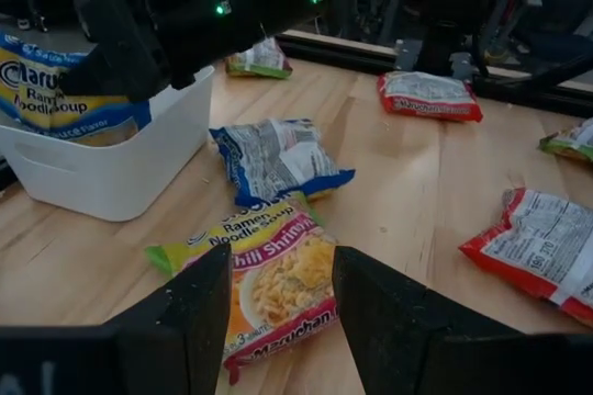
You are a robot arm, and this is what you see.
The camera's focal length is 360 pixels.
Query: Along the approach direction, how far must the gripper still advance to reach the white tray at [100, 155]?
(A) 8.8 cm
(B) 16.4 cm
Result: (B)
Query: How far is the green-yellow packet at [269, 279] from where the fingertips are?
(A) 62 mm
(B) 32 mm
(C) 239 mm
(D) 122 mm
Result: (D)
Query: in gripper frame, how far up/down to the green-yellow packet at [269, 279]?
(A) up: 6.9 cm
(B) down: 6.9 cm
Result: (B)
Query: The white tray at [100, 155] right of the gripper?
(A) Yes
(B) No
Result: (B)
